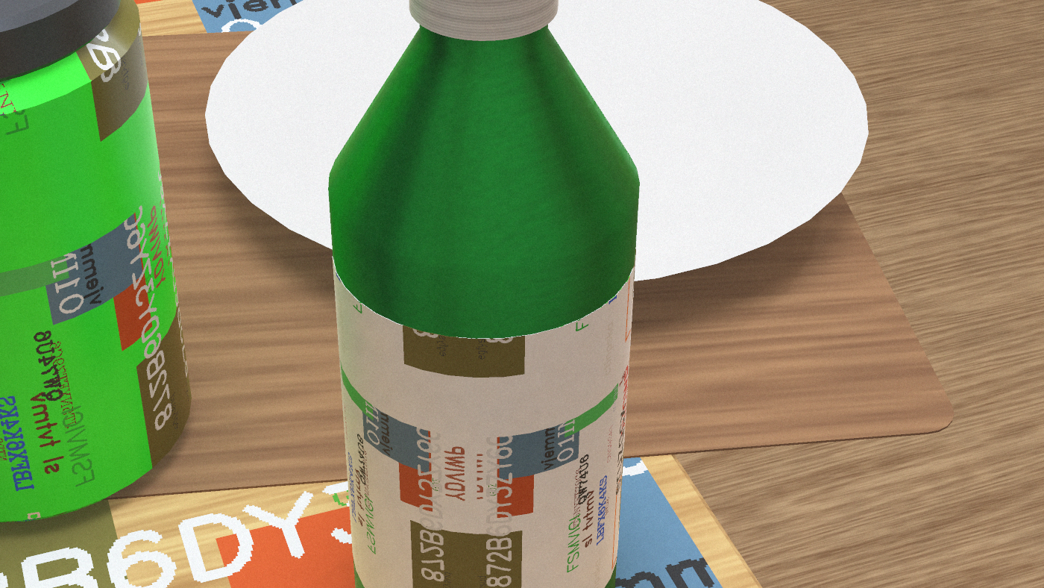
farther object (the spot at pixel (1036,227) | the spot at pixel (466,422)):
The spot at pixel (1036,227).
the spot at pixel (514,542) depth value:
382 mm.
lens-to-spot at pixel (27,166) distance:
387 mm.
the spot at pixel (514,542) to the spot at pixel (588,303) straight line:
64 mm.
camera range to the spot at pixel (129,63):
404 mm.
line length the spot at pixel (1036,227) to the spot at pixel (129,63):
1511 mm.
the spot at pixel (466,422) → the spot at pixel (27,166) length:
119 mm.
